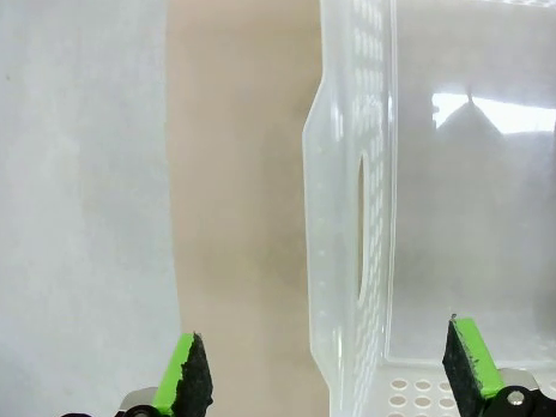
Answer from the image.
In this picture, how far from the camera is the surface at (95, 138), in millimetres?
approx. 889 mm
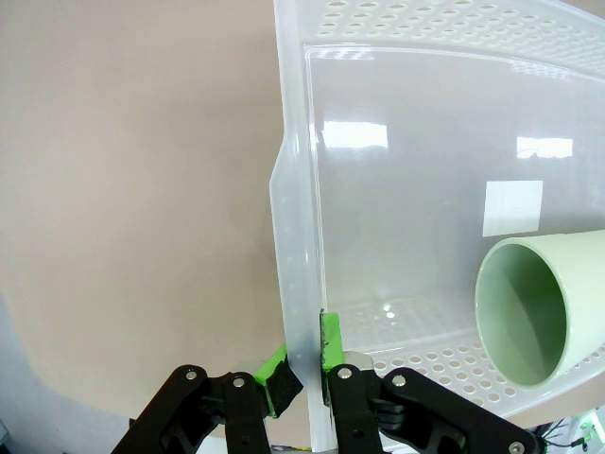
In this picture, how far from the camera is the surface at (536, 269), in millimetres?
approx. 182 mm
